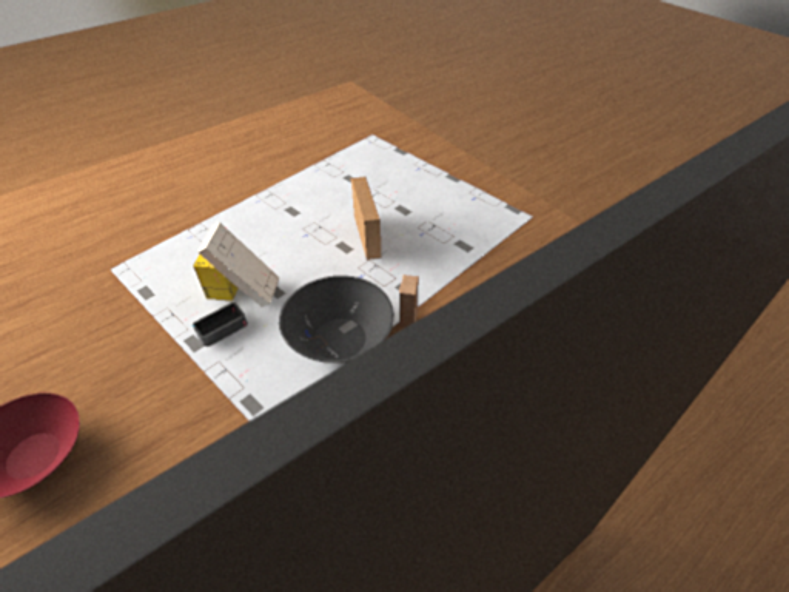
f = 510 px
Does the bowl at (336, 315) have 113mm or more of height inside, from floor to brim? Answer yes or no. No
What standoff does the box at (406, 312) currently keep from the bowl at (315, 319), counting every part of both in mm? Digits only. 10
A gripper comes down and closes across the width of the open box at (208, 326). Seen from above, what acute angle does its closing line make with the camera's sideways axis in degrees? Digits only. 51
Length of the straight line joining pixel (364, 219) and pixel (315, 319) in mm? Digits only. 182
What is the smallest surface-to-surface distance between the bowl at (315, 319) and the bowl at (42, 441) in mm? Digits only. 265
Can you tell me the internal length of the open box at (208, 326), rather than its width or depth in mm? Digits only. 67
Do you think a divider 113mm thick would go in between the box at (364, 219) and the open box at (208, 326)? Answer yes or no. Yes
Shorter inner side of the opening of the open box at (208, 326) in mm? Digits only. 34
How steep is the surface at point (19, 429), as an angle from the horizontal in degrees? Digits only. 36
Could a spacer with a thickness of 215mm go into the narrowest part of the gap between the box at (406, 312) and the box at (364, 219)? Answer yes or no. No
